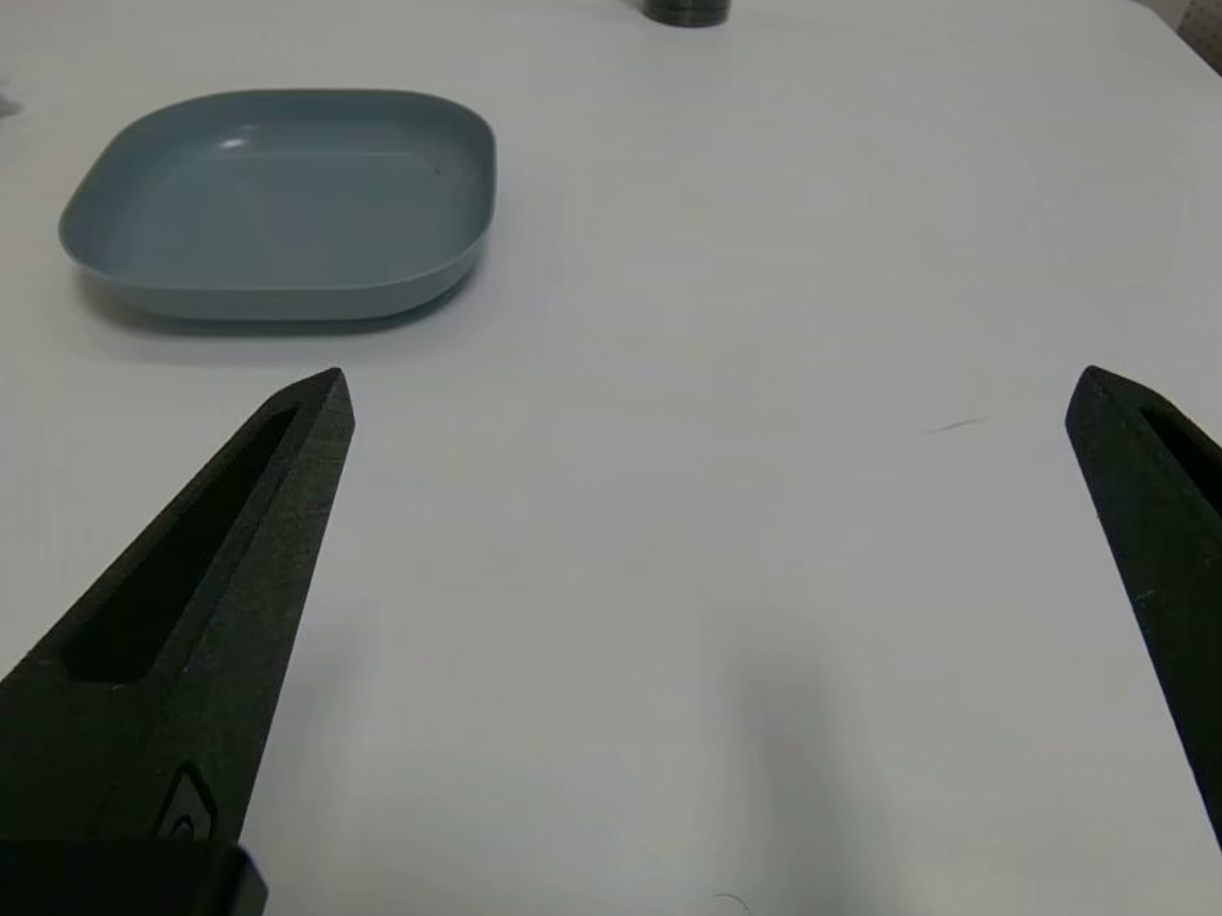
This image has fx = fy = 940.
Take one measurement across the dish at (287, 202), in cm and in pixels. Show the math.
Real size ≈ 13.6 cm
Edges: (67, 206), (494, 206)
Size in pixels = 494 - 67 = 427 px
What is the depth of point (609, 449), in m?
0.259
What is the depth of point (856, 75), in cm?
45.6
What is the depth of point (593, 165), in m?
0.377
